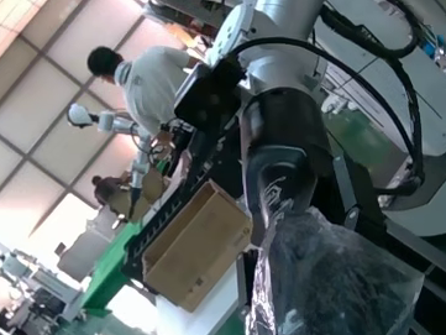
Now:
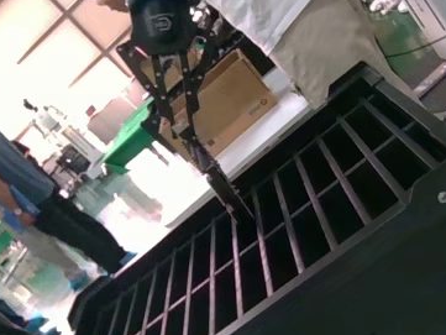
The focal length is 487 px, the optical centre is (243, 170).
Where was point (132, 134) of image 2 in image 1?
[109, 272]
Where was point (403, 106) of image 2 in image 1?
[416, 249]
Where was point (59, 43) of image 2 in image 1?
[21, 187]
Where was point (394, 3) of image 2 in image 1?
[344, 102]
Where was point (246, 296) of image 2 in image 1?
out of view
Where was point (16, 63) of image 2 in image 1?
out of view
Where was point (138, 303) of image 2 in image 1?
out of view
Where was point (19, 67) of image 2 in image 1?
out of view
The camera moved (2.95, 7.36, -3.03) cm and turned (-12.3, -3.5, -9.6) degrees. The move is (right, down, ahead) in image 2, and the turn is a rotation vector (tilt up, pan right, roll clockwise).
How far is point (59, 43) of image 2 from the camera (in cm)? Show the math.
In image 1: (21, 187)
Lens distortion: small
With the camera's turn undone = (21, 187) rotated by (12.3, 3.5, 9.6) degrees = (60, 48)
Shift in y = 48 - 43 = 5 px, too small to triangulate
Depth ~ 638.6 cm
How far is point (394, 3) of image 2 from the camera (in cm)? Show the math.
In image 1: (344, 102)
Lens distortion: small
With the camera's turn undone = (344, 102) rotated by (12.3, 3.5, 9.6) degrees = (401, 11)
Shift in y = 11 - 3 = 8 px, too small to triangulate
Depth ~ 350.6 cm
